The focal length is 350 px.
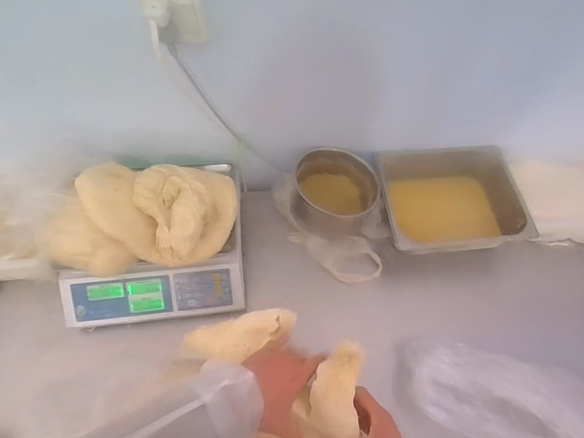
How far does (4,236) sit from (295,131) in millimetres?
624

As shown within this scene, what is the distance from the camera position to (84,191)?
0.622m

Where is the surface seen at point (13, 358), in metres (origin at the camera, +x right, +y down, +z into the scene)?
(-0.542, 0.275, 0.741)

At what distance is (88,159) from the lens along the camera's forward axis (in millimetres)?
840

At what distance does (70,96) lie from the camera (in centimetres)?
80.2

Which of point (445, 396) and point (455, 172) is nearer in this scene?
point (445, 396)

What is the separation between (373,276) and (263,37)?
57.7 cm

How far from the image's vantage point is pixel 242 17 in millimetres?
730

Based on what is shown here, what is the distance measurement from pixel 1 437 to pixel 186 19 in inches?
30.46

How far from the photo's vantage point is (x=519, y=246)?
0.816 m

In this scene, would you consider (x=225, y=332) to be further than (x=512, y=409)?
No

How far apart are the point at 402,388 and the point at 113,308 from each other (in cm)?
59.8

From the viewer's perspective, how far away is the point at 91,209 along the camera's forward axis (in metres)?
0.608

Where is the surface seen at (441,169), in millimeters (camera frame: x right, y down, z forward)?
(408, -135, 925)

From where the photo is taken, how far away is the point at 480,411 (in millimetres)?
637

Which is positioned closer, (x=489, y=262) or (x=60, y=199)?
(x=60, y=199)

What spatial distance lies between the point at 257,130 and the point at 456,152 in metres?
0.516

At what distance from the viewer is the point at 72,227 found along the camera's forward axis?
62.9cm

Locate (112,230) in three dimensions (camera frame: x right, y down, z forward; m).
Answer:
(-0.295, 0.019, 0.614)

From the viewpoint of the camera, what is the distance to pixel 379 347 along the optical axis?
75.2 centimetres

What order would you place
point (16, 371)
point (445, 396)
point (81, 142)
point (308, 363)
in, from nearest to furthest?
point (308, 363), point (445, 396), point (16, 371), point (81, 142)

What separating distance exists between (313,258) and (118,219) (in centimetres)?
39.9

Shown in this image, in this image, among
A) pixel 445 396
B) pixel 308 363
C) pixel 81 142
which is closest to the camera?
pixel 308 363
